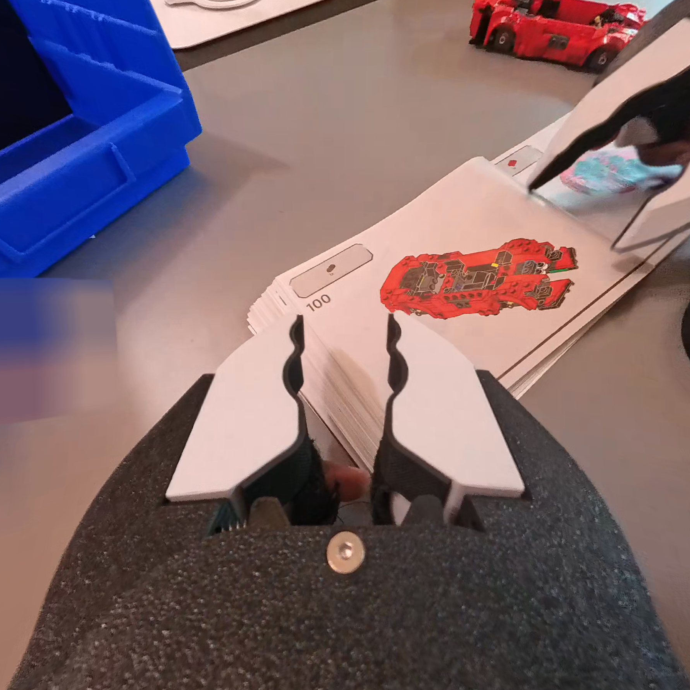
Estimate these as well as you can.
camera-to-pixel x=689, y=234 distance (centimetres) = 19.3
pixel x=2, y=477 distance from lens (centimetres) = 15.1
far object pixel x=675, y=502 vs pixel x=539, y=564 = pixel x=675, y=502
nearer item, pixel x=129, y=548 vs pixel x=319, y=200 = pixel x=129, y=548
